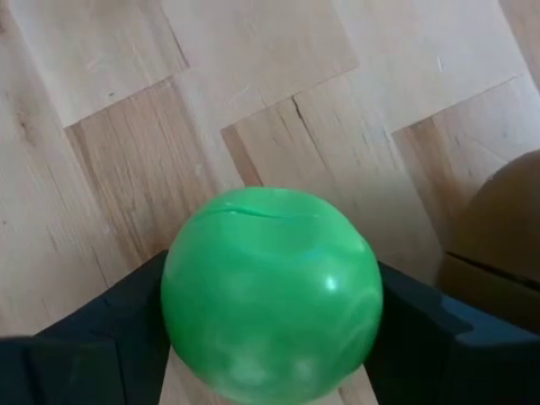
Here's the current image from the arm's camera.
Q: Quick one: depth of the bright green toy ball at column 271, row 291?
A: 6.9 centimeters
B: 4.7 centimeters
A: A: 6.9 centimeters
